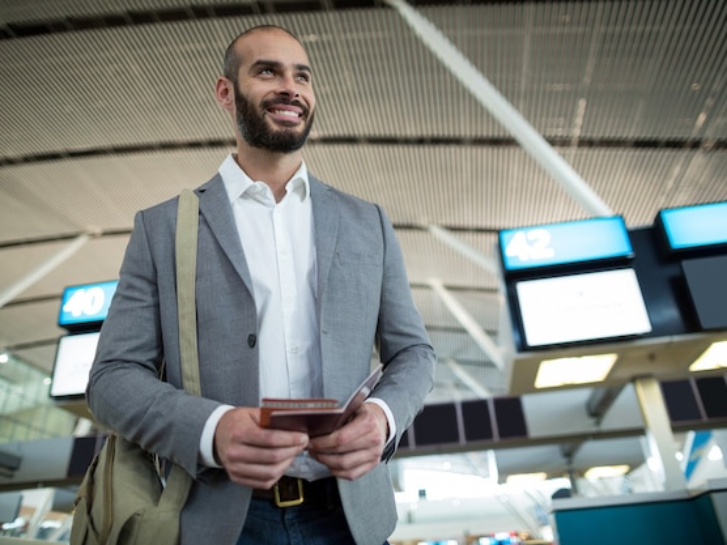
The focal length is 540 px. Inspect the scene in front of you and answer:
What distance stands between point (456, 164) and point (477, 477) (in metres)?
34.0

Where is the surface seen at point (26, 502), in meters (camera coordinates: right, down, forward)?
(-16.24, 11.11, 26.53)

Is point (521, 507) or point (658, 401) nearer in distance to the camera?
point (658, 401)

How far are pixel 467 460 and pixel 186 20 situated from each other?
3702cm

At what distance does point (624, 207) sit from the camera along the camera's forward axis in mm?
10979

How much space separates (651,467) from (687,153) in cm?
599

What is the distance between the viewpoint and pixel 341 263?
138 cm

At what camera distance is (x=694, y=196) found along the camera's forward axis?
1069 centimetres

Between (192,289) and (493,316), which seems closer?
(192,289)

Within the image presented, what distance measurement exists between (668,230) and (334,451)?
17.8 feet

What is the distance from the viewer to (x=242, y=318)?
1.23 metres

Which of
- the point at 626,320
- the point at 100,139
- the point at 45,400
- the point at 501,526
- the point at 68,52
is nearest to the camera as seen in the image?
the point at 626,320

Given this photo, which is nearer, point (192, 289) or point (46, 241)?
point (192, 289)

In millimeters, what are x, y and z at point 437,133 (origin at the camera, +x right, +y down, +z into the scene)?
(1334, -2500, 9754)

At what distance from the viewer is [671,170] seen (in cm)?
1002

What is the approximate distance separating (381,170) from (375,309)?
9.54 metres

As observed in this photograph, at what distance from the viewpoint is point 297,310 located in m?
1.32

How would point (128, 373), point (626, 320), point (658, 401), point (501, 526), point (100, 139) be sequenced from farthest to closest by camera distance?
point (501, 526)
point (100, 139)
point (658, 401)
point (626, 320)
point (128, 373)

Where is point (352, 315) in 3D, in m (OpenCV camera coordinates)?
(-0.03, 0.10, 1.32)

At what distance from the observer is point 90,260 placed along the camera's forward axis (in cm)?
1398

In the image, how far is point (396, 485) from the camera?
2330 cm

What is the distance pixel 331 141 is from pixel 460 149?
7.85 ft

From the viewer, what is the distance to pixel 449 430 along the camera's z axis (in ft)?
38.6
